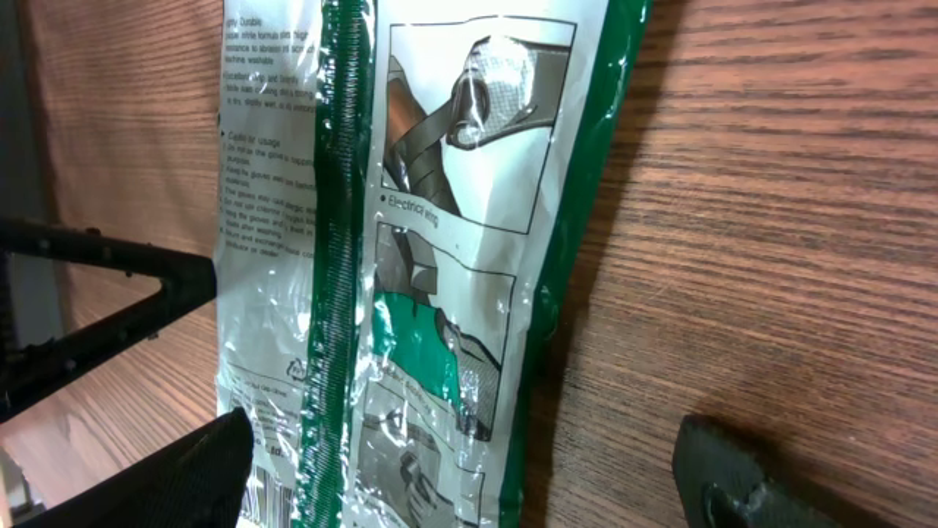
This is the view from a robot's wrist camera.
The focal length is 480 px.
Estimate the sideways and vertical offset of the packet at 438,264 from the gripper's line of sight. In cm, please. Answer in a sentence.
Centering the claw on the packet at 438,264 means moving it 0.5 centimeters to the left and 2.8 centimeters up.

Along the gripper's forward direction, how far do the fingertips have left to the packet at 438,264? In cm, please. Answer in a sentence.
The approach-axis offset between the TCP and the packet at 438,264 is 2.1 centimeters.

